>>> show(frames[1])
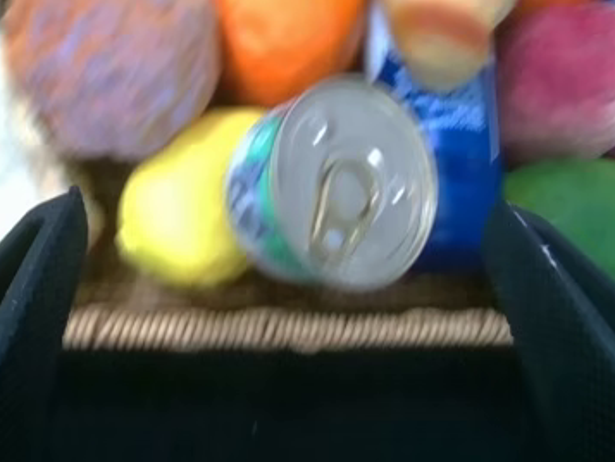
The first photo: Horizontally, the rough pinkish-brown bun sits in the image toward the left.
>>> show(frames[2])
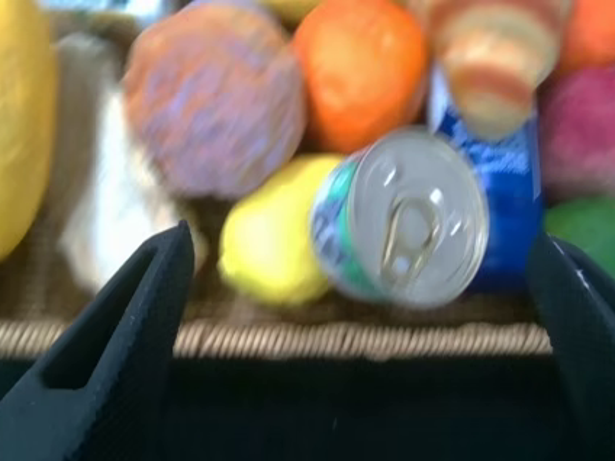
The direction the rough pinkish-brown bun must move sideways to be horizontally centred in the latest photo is right.
